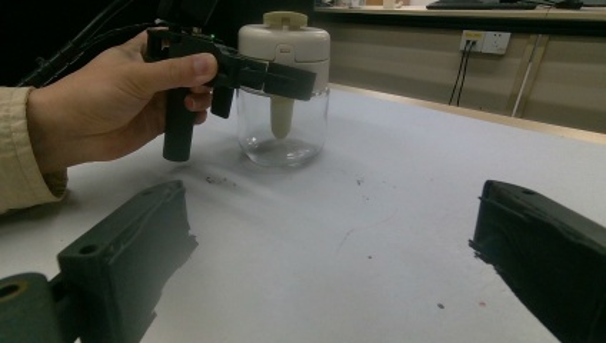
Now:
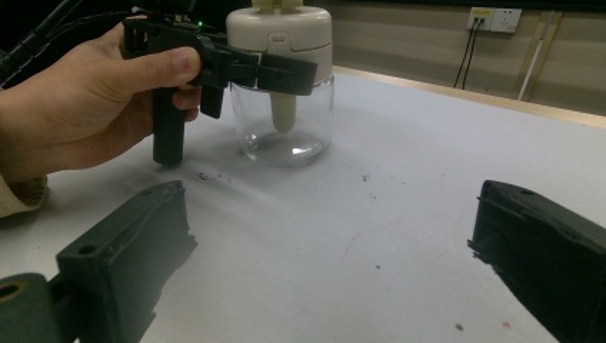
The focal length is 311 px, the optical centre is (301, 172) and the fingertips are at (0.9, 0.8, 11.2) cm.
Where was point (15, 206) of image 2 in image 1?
[44, 194]
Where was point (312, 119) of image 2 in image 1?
[306, 128]
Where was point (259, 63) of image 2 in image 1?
[266, 70]
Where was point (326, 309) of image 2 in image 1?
[322, 293]
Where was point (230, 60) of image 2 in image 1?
[242, 66]
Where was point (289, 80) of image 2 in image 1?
[291, 86]
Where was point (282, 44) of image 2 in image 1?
[288, 55]
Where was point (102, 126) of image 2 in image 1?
[126, 121]
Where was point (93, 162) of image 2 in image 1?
[116, 154]
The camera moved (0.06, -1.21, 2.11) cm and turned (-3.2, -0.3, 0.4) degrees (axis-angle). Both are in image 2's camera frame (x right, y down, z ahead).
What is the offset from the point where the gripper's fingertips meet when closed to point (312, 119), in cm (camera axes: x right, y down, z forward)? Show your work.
In image 1: (306, 128)
Lens distortion: small
Corrected for the turn = (306, 128) rotated by (3.2, 0.3, -0.4) degrees = (307, 110)
Disparity in y = 110 - 119 = -9 px, too small to triangulate
Depth by eye ≈ 24.6 cm
Right of the camera = (x - centre x) · depth / focal length = (312 - 301) · 24.6 / 311 = 0.9 cm
Down from the camera = (y - centre y) · depth / focal length = (119 - 172) · 24.6 / 311 = -4.2 cm
From the fingertips = (right, down, depth) - fingertips = (0.9, -4.2, 24.6) - (0.9, 0.8, 11.2) = (0.0, -5.0, 13.4) cm
Would the fingertips close on that exact spot? no
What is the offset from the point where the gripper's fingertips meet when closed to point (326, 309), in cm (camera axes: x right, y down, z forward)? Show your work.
In image 1: (322, 293)
Lens distortion: small
Corrected for the turn = (322, 293) rotated by (3.2, 0.3, -0.4) degrees = (324, 273)
Disparity in y = 273 - 309 = -36 px
Pixels from centre = 273 - 172 = 101 px
Depth = (focal length · move down - pixels from centre · move ahead) / disparity = (311 · (-1.21) - 101 · 2.11) / (-36) = (-376.31 - 213.11) / (-36) = -589.42 / (-36) = 16.4 cm
Right of the camera = (x - centre x) · depth / focal length = (326 - 301) · 16.4 / 311 = 1.3 cm
Down from the camera = (y - centre y) · depth / focal length = (309 - 172) · 16.4 / 311 = 7.2 cm
From the fingertips = (right, down, depth) - fingertips = (1.3, 7.2, 16.4) - (0.9, 0.8, 11.2) = (0.4, 6.4, 5.2) cm
Would the fingertips close on that exact spot? no
